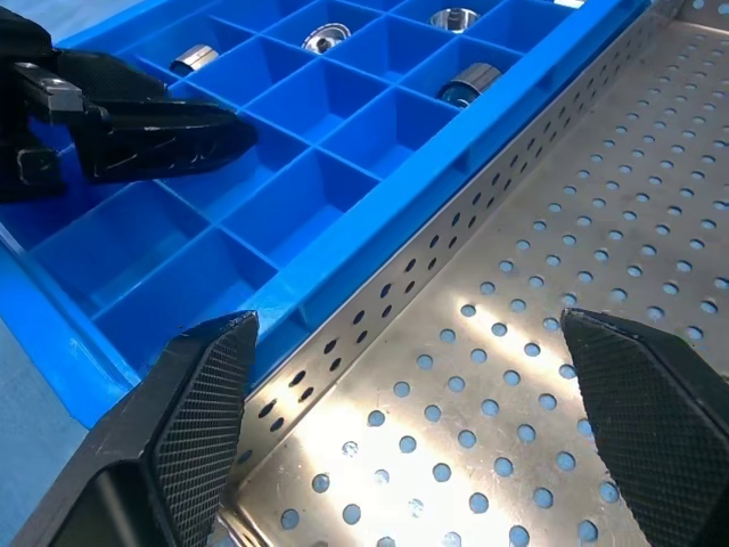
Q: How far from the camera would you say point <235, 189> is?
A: The depth is 24.2 cm.
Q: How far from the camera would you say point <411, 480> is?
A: The depth is 16.1 cm.
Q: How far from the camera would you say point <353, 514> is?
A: The depth is 15.6 cm.
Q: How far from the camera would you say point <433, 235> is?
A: The depth is 18.0 cm.
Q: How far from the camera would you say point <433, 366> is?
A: The depth is 18.5 cm.
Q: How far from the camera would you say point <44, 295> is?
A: The depth is 14.4 cm.
